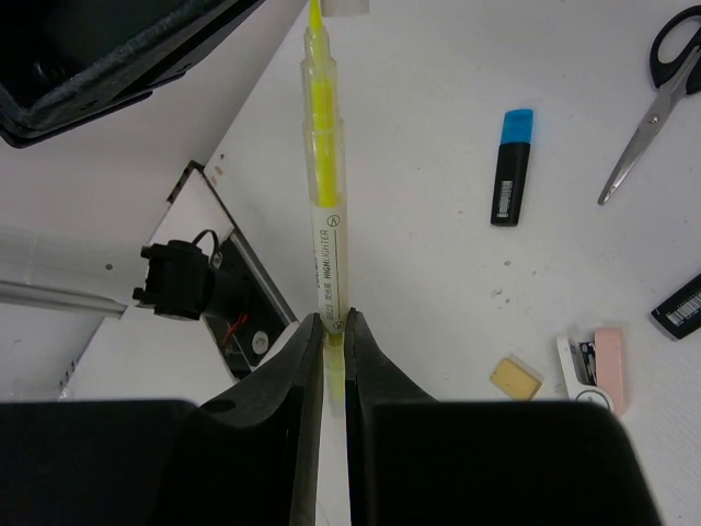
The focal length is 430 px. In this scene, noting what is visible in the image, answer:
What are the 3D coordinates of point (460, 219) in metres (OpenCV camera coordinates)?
(0.102, -0.044, 0.410)

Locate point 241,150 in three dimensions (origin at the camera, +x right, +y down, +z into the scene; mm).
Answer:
(-176, -182, 685)

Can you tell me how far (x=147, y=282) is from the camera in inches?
18.33

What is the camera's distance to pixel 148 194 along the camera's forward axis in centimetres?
77.3

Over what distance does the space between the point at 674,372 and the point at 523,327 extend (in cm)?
10.3

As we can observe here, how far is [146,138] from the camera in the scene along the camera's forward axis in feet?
2.330

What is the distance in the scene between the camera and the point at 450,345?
38.7 cm

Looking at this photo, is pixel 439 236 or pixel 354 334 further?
pixel 439 236

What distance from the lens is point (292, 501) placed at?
64 millimetres

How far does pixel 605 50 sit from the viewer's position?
1.176 ft

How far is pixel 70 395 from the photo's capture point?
88.9 centimetres

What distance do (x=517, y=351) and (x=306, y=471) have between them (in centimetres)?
31.4

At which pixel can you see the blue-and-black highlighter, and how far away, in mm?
(512, 164), 375 mm

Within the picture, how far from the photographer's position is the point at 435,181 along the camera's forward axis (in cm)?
43.8

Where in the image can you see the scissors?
(646, 126)

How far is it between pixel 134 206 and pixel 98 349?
0.305m

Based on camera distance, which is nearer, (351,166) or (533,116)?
(533,116)

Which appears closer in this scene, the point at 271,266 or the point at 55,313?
the point at 271,266

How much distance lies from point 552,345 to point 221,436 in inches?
13.46
